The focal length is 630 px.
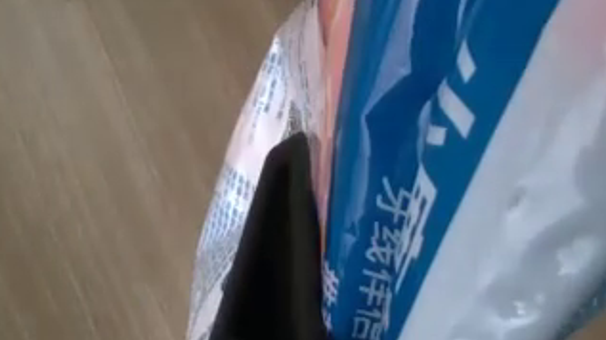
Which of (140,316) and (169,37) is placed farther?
(169,37)

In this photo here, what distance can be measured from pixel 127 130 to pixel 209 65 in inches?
3.30

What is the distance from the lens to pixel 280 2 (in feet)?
1.67

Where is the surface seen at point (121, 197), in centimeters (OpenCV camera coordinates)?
(-11.2, 1.7, 37.8)

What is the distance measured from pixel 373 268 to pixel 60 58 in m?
0.39

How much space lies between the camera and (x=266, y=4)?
1.645 ft

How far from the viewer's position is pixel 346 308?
0.07m

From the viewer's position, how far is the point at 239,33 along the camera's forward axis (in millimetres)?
476

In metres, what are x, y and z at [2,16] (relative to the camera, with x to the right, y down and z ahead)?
(-0.198, -0.101, 0.406)

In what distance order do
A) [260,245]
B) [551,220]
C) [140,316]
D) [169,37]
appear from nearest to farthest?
[551,220] → [260,245] → [140,316] → [169,37]

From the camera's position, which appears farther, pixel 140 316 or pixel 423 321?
pixel 140 316

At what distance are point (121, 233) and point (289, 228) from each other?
11.87 inches

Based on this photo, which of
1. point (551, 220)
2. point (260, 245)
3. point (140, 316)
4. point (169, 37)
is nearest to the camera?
point (551, 220)

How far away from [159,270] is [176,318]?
1.20 inches

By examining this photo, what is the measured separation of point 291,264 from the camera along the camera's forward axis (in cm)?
8.3

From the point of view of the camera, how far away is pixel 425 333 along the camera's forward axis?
61 millimetres

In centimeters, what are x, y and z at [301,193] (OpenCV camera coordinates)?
(0.0, 0.4, 9.4)

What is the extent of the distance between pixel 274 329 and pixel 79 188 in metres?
0.32

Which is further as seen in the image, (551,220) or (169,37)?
(169,37)

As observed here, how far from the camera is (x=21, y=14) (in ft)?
1.35

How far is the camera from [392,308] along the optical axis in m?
0.06

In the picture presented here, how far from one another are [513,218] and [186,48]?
16.45 inches

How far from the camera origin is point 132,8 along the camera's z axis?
1.471 ft
